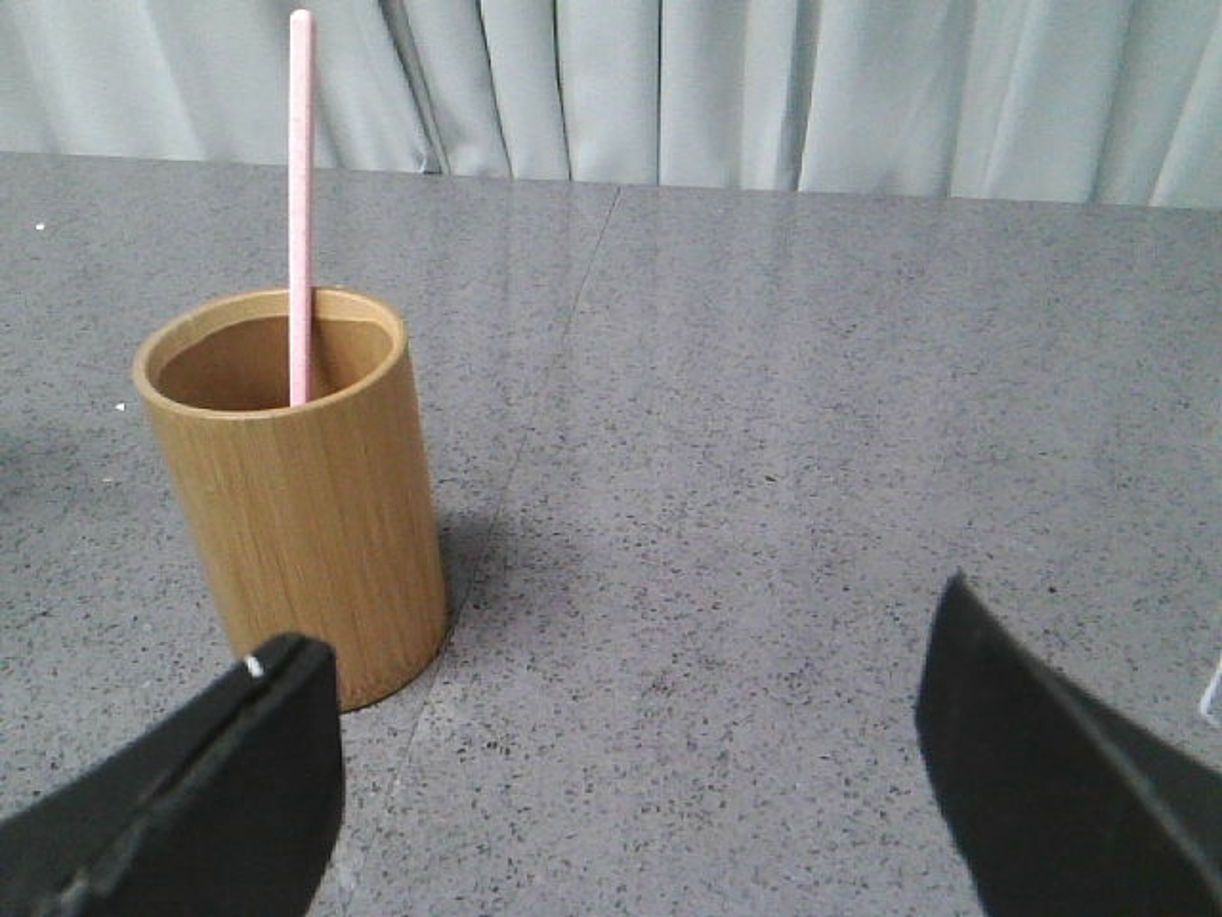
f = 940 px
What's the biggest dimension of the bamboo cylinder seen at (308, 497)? 0.151 meters
